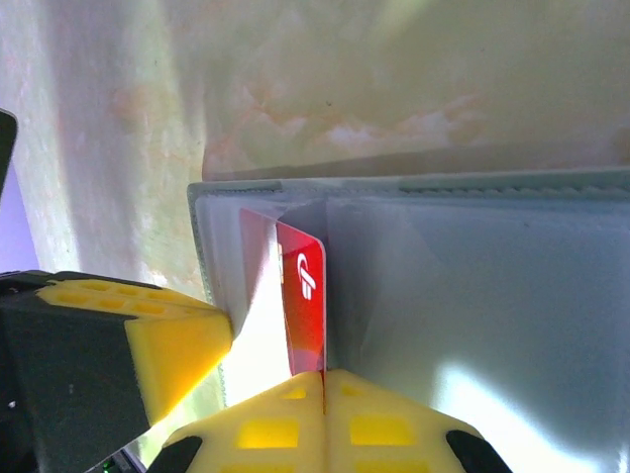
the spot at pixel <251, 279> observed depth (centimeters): 13.2
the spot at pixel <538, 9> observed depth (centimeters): 6.6
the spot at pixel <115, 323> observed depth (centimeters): 11.6
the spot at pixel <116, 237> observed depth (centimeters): 25.2
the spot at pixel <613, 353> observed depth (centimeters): 6.4
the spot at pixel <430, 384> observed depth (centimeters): 9.3
